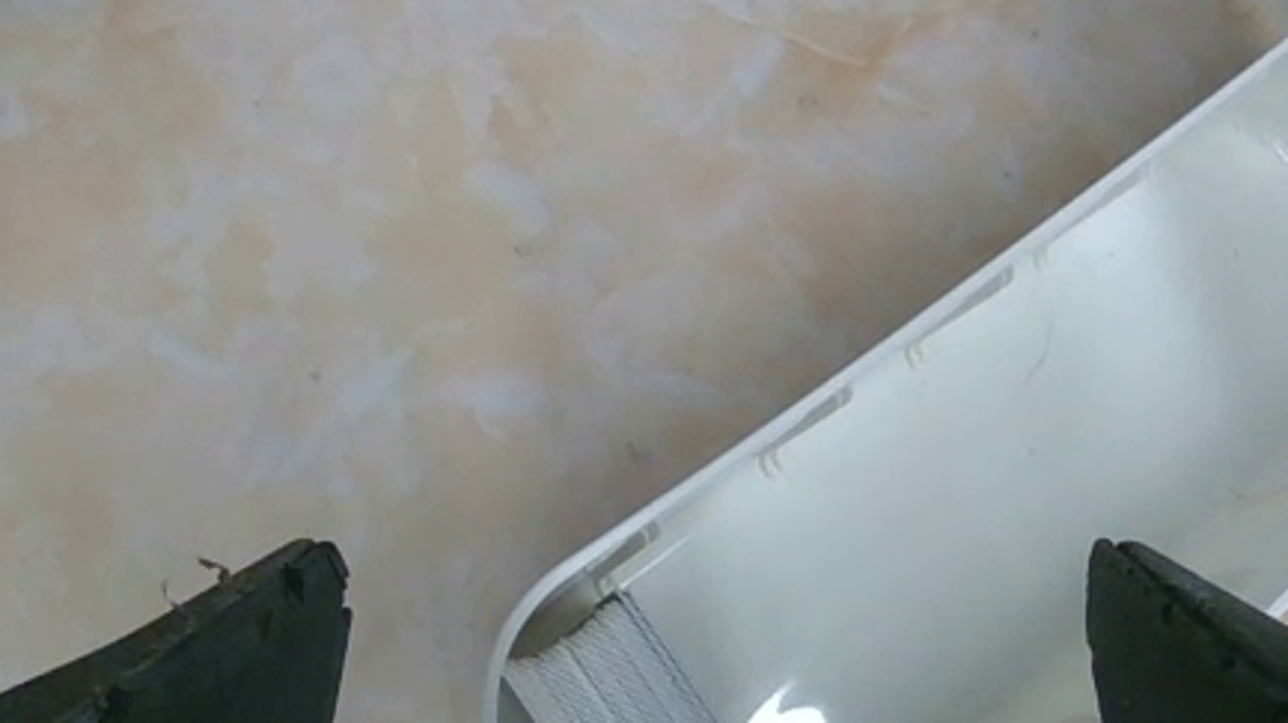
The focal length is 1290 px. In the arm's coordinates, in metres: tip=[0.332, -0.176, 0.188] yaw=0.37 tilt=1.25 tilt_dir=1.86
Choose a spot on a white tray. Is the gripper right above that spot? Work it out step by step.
White tray: at (1185, 385)
Where the gripper would land: (564, 711)
Gap right in the image: about 0.189 m
Gap up in the image: about 0.111 m
Image right, in the arm's axes = (cos(yaw), sin(yaw)) = (cos(0.37), sin(0.37)) = (0.932, 0.362)
Image up, in the arm's axes = (-sin(yaw), cos(yaw)) = (-0.362, 0.932)
Move = gap right * image right + gap up * image up = 0.189 * (0.932, 0.362) + 0.111 * (-0.362, 0.932) = (0.136, 0.172) m
Goal = tip + move = (0.332, -0.176) + (0.136, 0.172) = (0.468, -0.004) m
Length of the move = sqrt(0.136^2 + 0.172^2) = 0.219 m
Lined up (within 0.02 m)? 0.219 >= 0.02, so no
